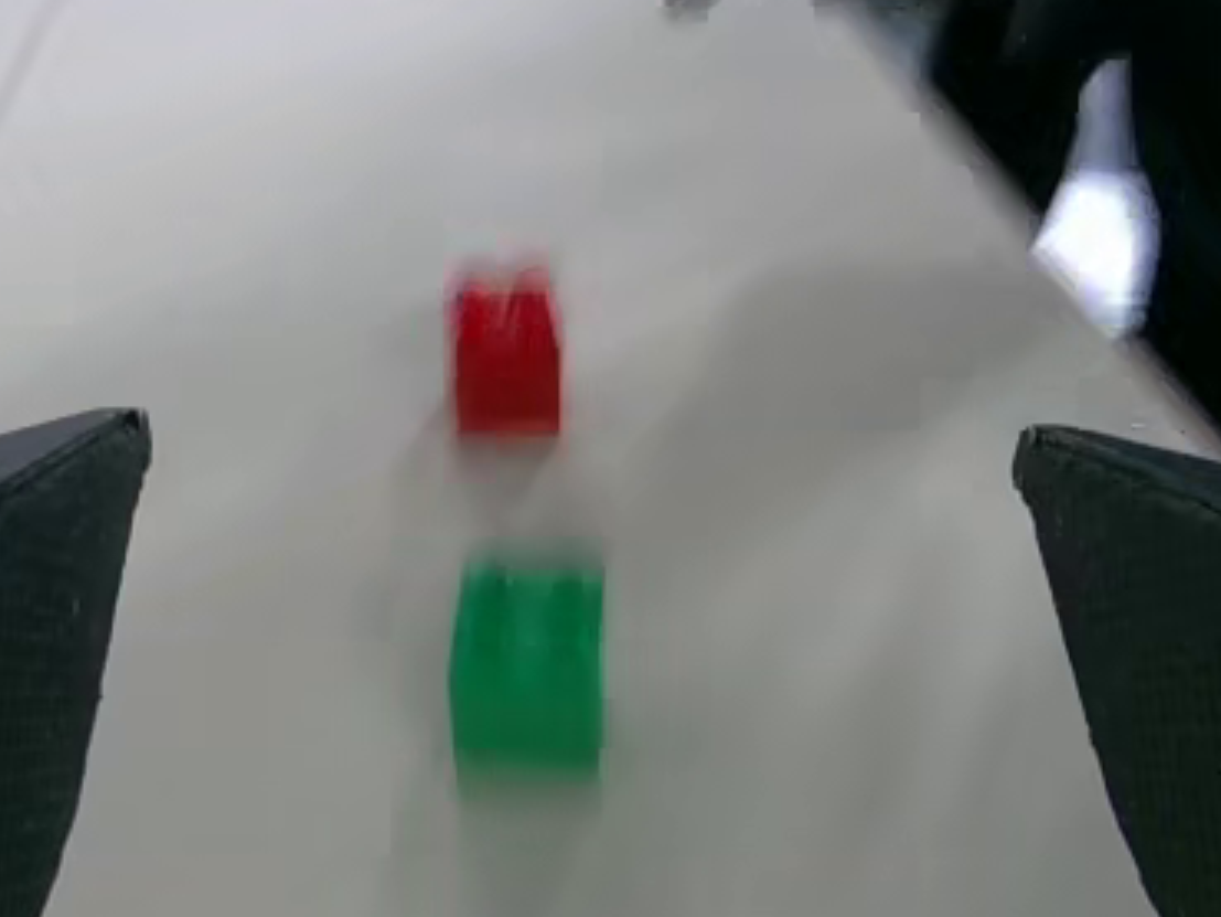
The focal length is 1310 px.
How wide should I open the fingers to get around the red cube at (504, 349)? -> 2.9 centimetres
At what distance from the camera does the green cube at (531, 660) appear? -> 26.2 centimetres
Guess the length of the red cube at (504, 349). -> 4.6 centimetres
